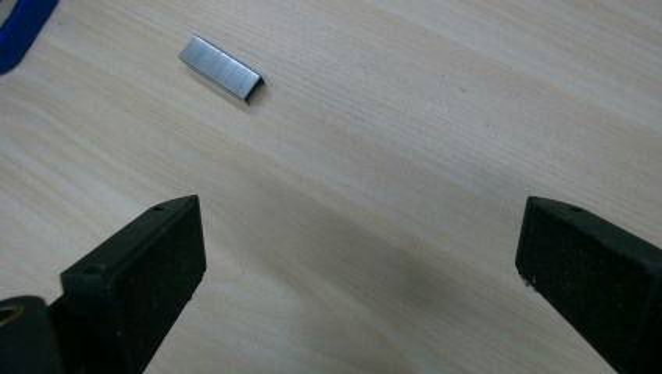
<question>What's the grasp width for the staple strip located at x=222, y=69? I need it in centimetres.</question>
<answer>1.2 cm.</answer>
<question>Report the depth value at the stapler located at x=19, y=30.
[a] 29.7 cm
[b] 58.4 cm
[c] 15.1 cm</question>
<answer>[c]</answer>
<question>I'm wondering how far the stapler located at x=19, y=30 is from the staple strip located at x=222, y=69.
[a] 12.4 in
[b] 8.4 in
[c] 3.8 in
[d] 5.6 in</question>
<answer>[c]</answer>
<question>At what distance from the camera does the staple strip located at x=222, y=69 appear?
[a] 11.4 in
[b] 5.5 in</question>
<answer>[b]</answer>
